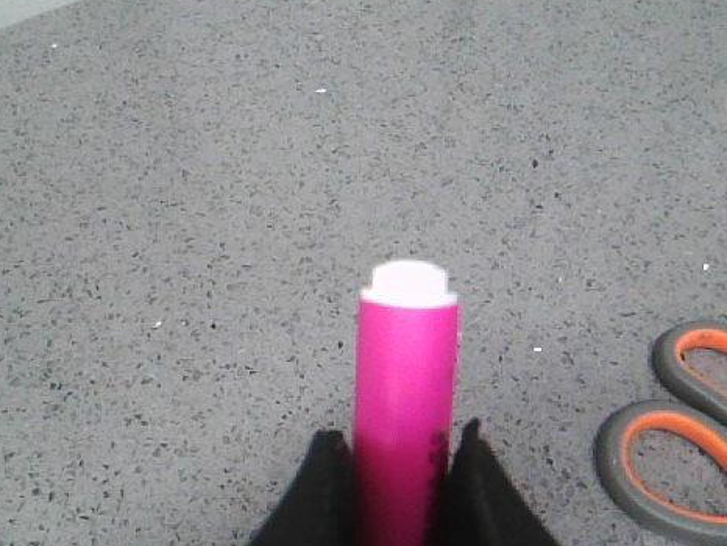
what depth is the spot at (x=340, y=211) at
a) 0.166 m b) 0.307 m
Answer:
b) 0.307 m
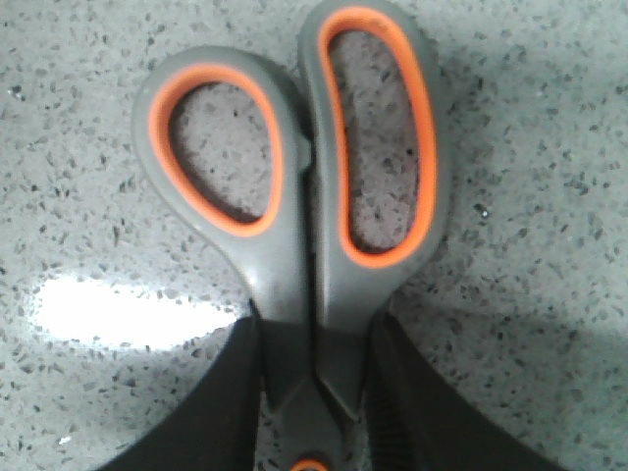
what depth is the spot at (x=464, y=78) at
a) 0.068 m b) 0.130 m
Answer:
b) 0.130 m
